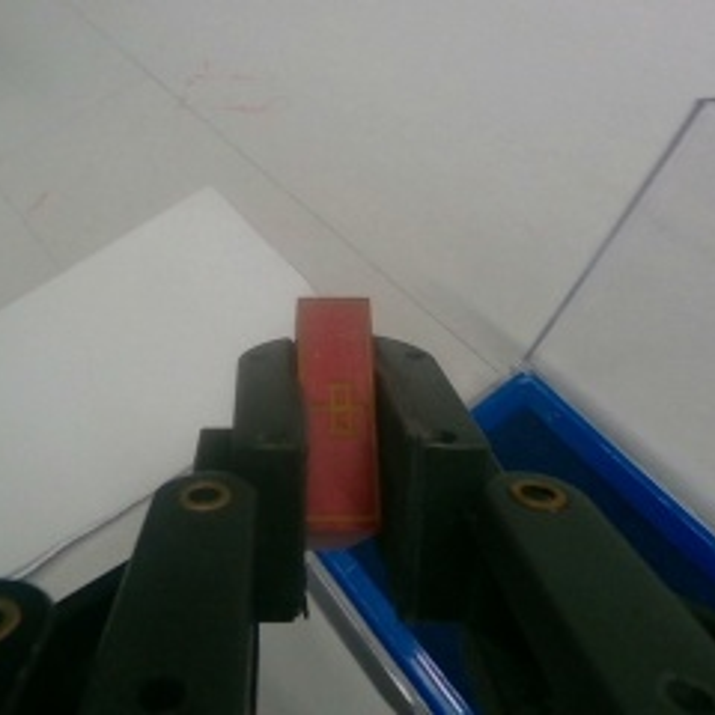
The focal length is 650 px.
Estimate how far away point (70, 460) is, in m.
0.21
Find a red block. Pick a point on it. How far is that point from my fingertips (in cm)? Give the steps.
Where the fingertips would meet: pixel (324, 394), depth ~ 11.2 cm
Red block: pixel (332, 320), depth ~ 10.0 cm
Forward = object depth - fingertip depth = 10.0 - 11.2 = -1.2 cm
Right of the fingertips ~ 0.0 cm
Down from the fingertips ~ -1.2 cm
Straight-line distance = sqrt(forward**2 + right**2 + down**2) = sqrt((-1.2)**2 + 0.0**2 + (-1.2)**2) = 1.7 cm
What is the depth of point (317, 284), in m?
0.24
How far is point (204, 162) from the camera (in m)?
0.28
